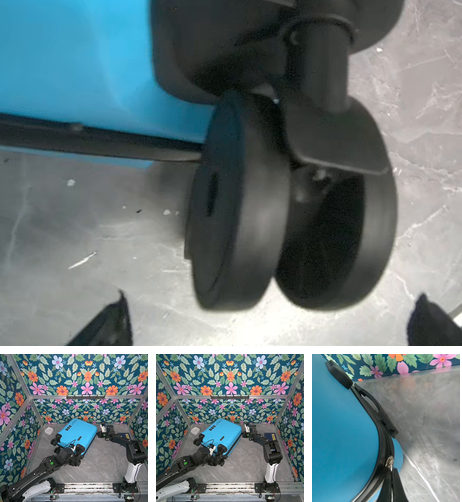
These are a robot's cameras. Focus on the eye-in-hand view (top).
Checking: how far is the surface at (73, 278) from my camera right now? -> It's 27.3cm away.
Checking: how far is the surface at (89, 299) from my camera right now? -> It's 27.4cm away.
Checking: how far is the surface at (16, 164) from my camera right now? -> It's 27.2cm away.
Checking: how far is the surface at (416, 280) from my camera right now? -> It's 31.3cm away.
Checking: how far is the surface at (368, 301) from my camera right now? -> It's 30.4cm away.
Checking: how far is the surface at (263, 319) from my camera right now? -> It's 29.0cm away.
